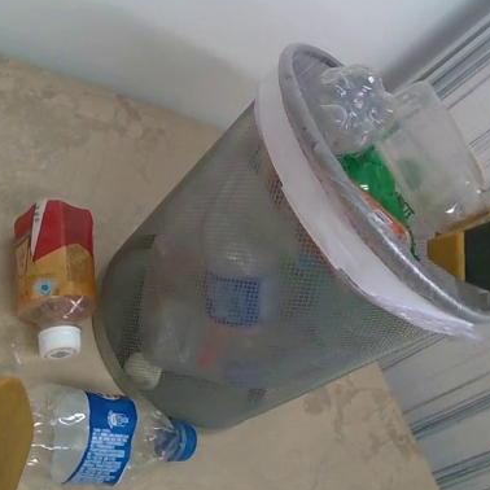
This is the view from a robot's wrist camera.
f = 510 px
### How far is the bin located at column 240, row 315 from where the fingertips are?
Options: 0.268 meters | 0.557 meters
0.268 meters

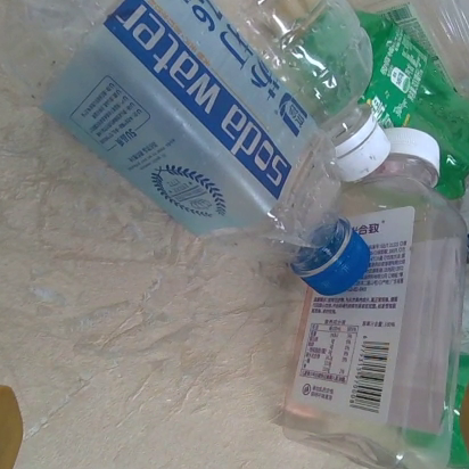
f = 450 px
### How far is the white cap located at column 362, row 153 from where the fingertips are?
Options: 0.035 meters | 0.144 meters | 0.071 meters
0.144 meters

